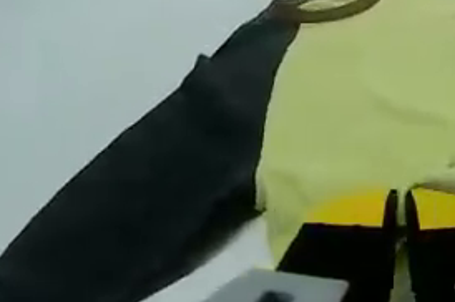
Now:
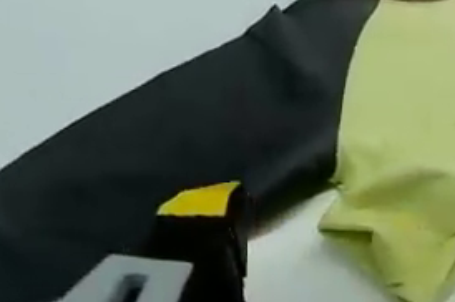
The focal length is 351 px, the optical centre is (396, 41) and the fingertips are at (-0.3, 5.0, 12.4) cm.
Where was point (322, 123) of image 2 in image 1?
[246, 157]
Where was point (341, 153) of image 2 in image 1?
[261, 183]
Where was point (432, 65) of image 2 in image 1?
[349, 83]
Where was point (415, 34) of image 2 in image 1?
[336, 51]
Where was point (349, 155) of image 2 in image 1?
[268, 183]
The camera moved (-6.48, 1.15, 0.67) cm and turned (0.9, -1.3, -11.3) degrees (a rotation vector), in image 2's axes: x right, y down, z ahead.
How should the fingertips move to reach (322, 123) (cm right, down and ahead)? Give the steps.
Match in image 1: (246, 157)
Lens distortion: too large to triangulate
Estimated depth ~ 20.2 cm
Right of the camera ~ -4.4 cm
Down from the camera ~ 4.9 cm
Offset = (right, down, depth) - fingertips = (-4.4, 4.9, 20.2) - (-0.3, 5.0, 12.4) = (-4.1, -0.1, 7.8) cm
If I closed now, would that point be between the fingertips? no
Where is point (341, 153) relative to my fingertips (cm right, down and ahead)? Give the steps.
Match in image 1: (261, 183)
Lens distortion: too large to triangulate
Estimated depth ~ 18.4 cm
Right of the camera ~ -3.0 cm
Down from the camera ~ 6.2 cm
Offset = (right, down, depth) - fingertips = (-3.0, 6.2, 18.4) - (-0.3, 5.0, 12.4) = (-2.7, 1.2, 6.0) cm
If I closed now, would that point be between the fingertips? no
